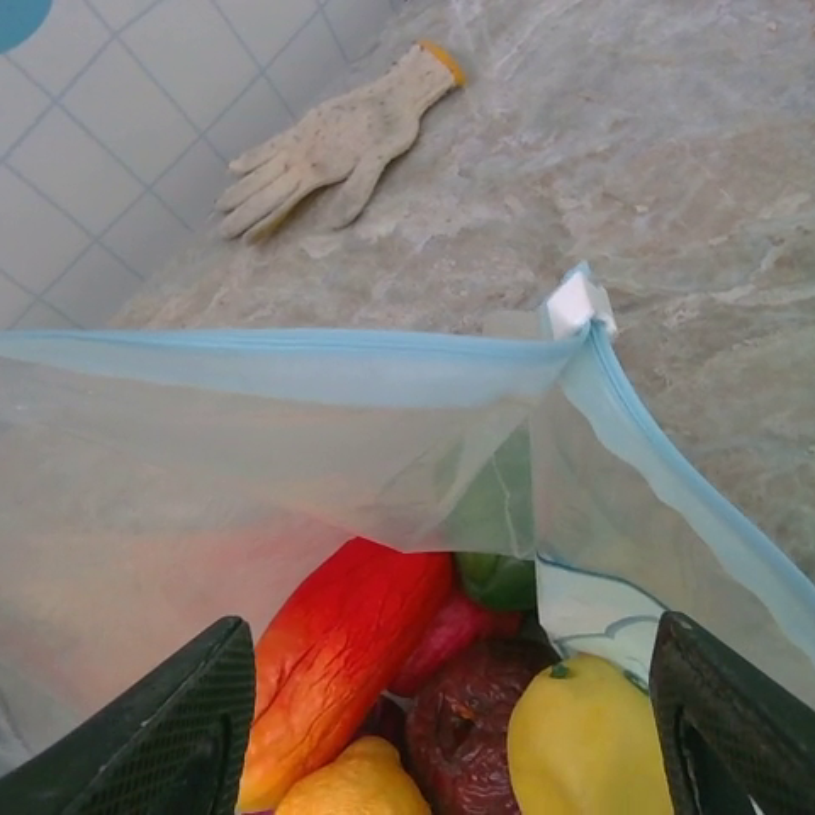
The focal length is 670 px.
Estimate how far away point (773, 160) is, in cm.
39.3
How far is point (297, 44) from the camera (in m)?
0.639
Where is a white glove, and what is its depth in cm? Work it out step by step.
Pixel: (357, 131)
Edges: (223, 235), (464, 81)
Span in the image = √((464 − 223)² + (235 − 81)²) = 286 px
True span ≈ 23.5 cm
Distance = focal length × true span ÷ span in the image = 670 × 23.5 ÷ 286 = 55.1 cm
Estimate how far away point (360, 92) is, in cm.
56.1
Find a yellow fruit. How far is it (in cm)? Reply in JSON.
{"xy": [584, 754], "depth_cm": 18.5}
